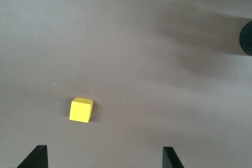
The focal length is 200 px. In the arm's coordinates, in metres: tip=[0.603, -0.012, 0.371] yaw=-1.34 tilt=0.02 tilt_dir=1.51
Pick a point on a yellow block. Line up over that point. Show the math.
Yellow block: pixel (81, 110)
Going straight down, the gripper lands at: (116, 86)
Error right in the picture ~ -0.088 m
Error up in the picture ~ -0.052 m
Picture right, in the arm's axes = (cos(yaw), sin(yaw)) = (cos(-1.34), sin(-1.34)) = (0.229, -0.973)
Picture up, in the arm's axes = (-sin(yaw), cos(yaw)) = (0.973, 0.229)
Move = error right * picture right + error up * picture up = -0.088 * (0.229, -0.973) + (-0.052) * (0.973, 0.229) = (-0.071, 0.074) m
New position = tip + move = (0.603, -0.012) + (-0.071, 0.074) = (0.532, 0.062) m
Length of the move = sqrt((-0.071)**2 + 0.074**2) = 0.103 m
Lined up before moving (within 0.02 m)? 0.103 >= 0.02, so no
